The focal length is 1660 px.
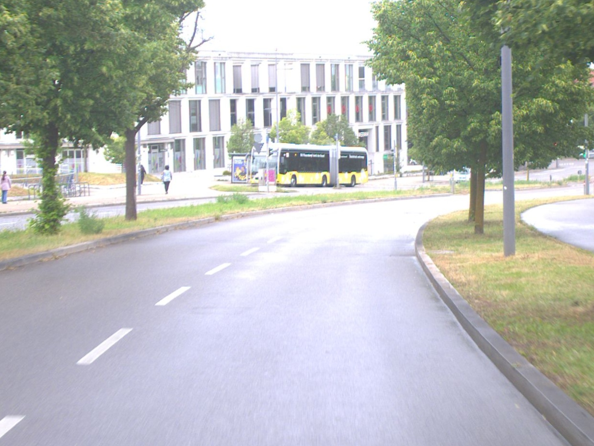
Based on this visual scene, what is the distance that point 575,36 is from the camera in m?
13.4

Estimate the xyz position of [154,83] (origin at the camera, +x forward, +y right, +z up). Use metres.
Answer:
(43.90, -3.78, 3.64)

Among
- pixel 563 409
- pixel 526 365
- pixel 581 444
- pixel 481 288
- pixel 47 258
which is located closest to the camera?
pixel 581 444

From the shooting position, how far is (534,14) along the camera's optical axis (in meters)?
16.2

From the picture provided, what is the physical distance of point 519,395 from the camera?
37.0 feet

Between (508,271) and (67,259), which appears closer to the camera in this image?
(508,271)

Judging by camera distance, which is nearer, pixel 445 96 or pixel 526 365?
pixel 526 365

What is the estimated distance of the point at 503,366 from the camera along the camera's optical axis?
43.5ft

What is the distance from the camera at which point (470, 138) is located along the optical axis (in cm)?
3418

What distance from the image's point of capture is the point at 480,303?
17.9m

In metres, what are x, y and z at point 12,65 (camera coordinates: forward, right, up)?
(25.43, -4.36, 2.40)

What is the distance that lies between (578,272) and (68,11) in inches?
357

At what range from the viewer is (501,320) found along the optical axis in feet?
51.8

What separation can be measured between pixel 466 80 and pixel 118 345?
807 inches

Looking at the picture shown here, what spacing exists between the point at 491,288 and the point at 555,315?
4506 millimetres

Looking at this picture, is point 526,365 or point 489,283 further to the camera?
point 489,283

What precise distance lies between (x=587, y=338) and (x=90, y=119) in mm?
22687

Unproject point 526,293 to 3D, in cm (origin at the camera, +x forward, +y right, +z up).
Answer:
(1940, 267, -81)

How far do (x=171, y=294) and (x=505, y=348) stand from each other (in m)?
7.51

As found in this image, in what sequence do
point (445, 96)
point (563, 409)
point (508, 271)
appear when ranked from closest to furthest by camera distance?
point (563, 409)
point (508, 271)
point (445, 96)

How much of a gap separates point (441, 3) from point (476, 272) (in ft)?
39.1

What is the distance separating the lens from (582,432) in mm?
9291

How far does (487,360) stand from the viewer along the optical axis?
44.5 ft
